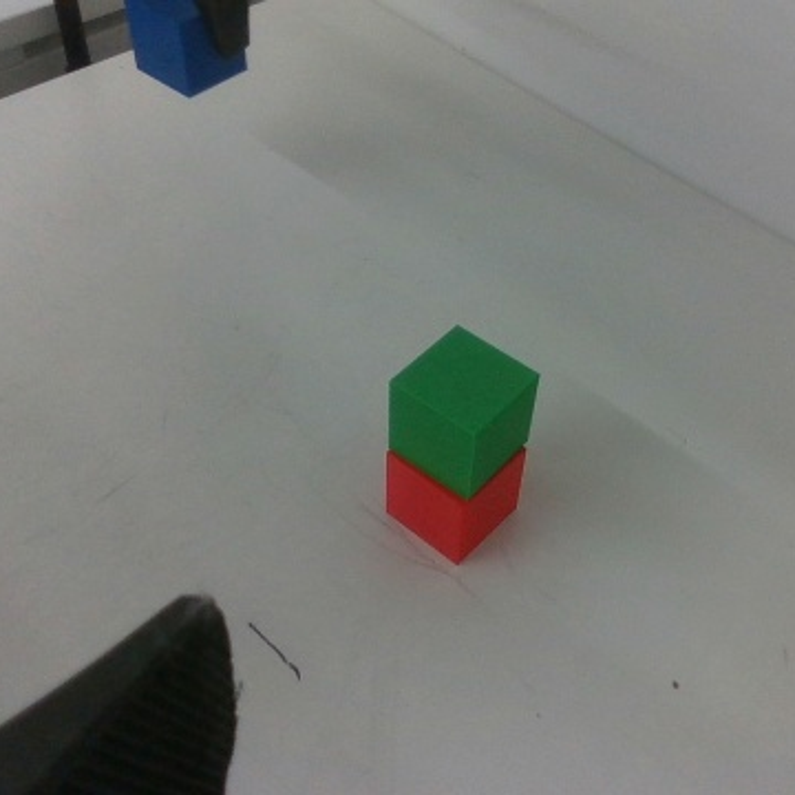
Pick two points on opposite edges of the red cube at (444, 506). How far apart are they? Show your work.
Real size: about 6.6 cm
Endpoints: (387, 507), (515, 505)
Size in the image = sqrt((515 - 387)^2 + (507 - 505)^2) = 128 px
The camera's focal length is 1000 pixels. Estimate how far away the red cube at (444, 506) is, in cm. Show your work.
Depth = focal length * real size / size in the image = 1000 * 6.6 / 128 = 51.6 cm
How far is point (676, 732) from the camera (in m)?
0.46
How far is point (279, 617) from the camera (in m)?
0.47
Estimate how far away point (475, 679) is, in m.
0.46
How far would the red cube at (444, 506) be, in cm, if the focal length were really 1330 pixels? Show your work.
Depth = focal length * real size / size in the image = 1330 * 6.6 / 128 = 68.6 cm
